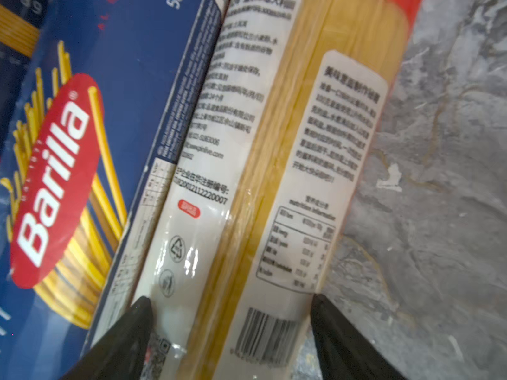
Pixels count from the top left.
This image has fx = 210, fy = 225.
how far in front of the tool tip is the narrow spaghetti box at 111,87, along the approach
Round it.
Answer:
~3 cm.
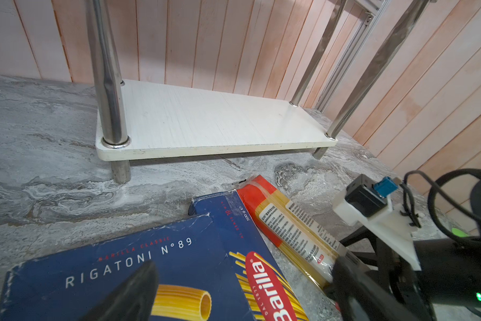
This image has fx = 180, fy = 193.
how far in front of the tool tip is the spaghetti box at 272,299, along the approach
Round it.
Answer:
~4 cm.
